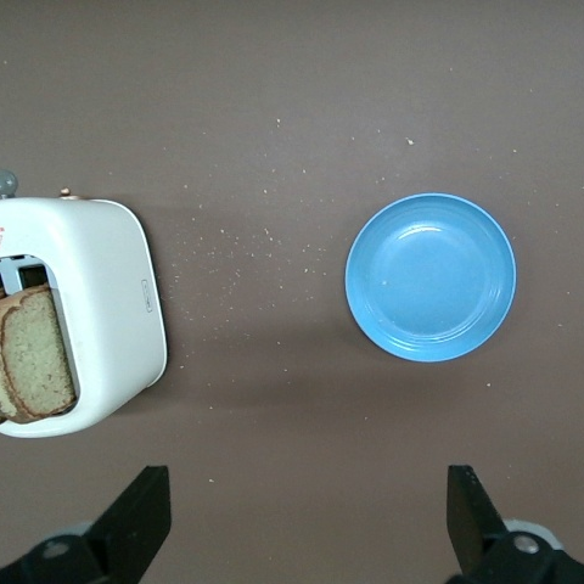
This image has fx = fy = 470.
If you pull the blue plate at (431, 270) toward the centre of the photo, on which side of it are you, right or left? left
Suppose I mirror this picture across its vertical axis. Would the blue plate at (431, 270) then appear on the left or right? left
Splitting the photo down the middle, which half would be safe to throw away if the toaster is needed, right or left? right
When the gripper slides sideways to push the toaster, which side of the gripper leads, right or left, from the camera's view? left
